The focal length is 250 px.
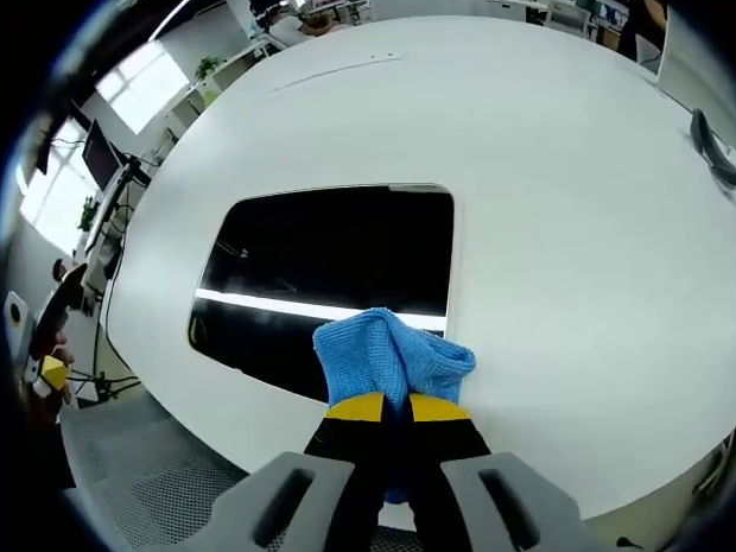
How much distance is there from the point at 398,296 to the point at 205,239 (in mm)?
230

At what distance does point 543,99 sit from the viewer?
189 mm

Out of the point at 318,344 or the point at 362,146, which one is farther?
the point at 362,146

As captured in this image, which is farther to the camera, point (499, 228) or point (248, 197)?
point (248, 197)

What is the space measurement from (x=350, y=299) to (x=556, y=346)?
132 mm

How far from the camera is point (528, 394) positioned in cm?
10.9

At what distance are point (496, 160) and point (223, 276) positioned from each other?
25.7 centimetres

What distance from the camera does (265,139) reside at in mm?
285

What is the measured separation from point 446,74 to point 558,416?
15.33 inches

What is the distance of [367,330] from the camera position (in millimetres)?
118

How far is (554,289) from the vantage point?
12.5 cm

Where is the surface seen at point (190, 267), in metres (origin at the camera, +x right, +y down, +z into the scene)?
(-0.203, -0.011, 0.233)

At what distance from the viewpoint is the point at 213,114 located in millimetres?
476

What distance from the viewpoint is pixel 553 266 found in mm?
130

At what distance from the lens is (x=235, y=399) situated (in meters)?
0.159

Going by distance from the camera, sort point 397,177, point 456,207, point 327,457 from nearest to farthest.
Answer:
point 327,457, point 456,207, point 397,177

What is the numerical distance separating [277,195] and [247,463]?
23.6 cm

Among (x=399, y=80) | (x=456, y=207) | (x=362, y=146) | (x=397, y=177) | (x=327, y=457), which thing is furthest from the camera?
(x=399, y=80)

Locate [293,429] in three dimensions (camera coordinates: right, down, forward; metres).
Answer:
(-0.051, 0.101, 0.139)

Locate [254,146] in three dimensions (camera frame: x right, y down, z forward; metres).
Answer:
(-0.159, -0.179, 0.287)

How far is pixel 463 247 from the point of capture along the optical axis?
0.497ft

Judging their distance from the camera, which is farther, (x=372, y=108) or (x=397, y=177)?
(x=372, y=108)

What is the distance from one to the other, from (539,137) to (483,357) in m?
0.210
